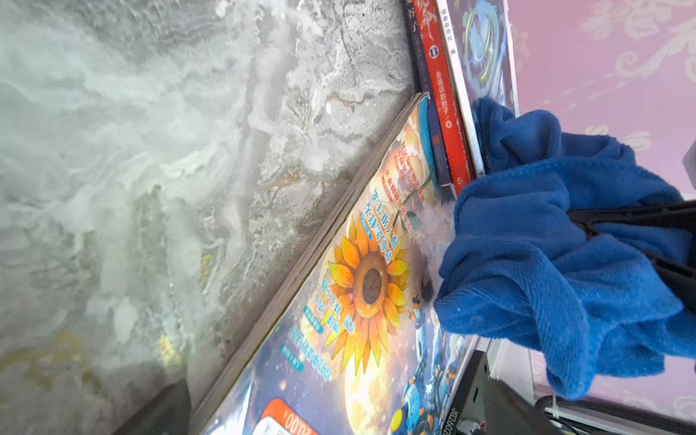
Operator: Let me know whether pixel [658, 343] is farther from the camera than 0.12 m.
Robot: Yes
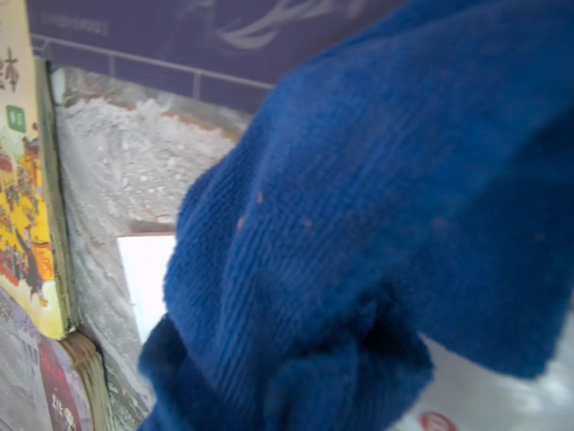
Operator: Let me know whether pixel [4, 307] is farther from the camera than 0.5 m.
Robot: No
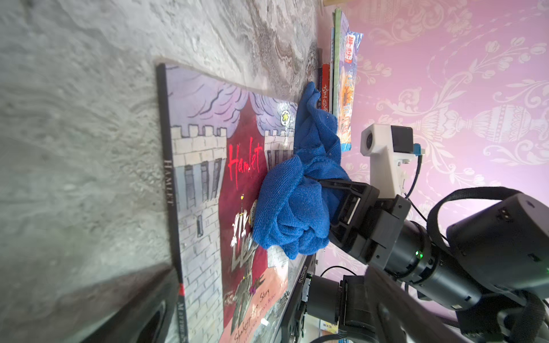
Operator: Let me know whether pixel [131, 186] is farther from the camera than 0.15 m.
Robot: No
